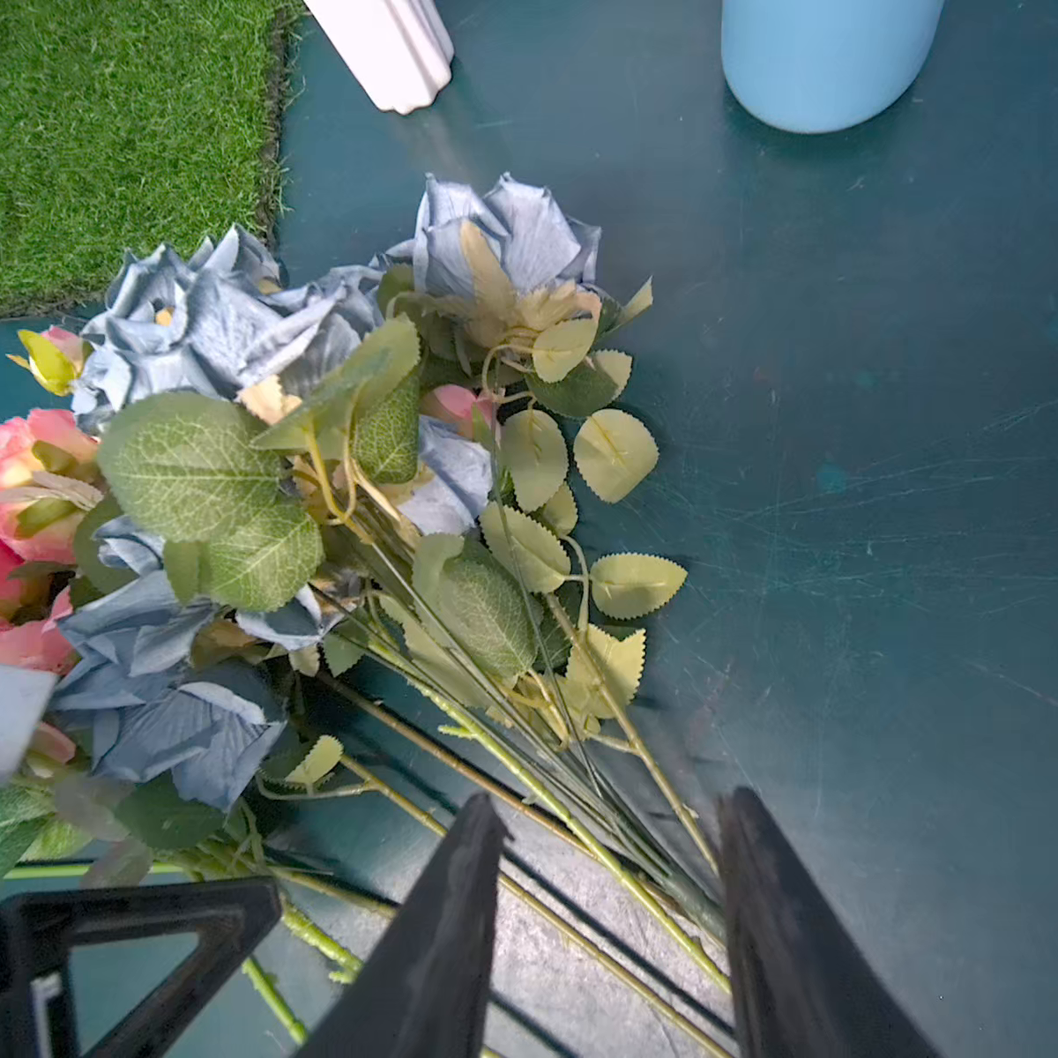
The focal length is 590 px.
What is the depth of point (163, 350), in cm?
16.7
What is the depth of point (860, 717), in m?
0.244
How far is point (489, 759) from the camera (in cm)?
26.9
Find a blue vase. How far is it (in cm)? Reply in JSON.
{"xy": [818, 60], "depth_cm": 25.7}
